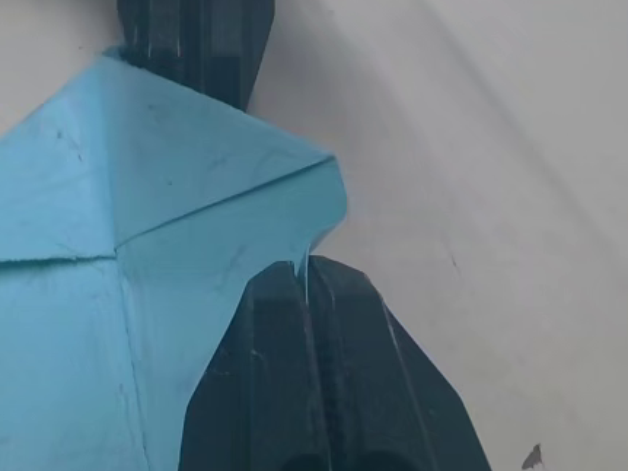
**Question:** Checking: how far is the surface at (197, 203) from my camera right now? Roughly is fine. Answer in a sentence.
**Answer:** From the viewpoint of this photo, the surface at (197, 203) is 0.11 m away.

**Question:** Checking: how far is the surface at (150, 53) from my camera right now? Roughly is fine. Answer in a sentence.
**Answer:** From the viewpoint of this photo, the surface at (150, 53) is 0.12 m away.

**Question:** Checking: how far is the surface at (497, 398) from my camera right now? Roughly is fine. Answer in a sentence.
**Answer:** From the viewpoint of this photo, the surface at (497, 398) is 0.13 m away.

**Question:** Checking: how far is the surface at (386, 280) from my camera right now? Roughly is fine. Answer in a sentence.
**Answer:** From the viewpoint of this photo, the surface at (386, 280) is 0.13 m away.

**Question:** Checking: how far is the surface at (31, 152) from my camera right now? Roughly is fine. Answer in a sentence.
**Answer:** From the viewpoint of this photo, the surface at (31, 152) is 0.11 m away.

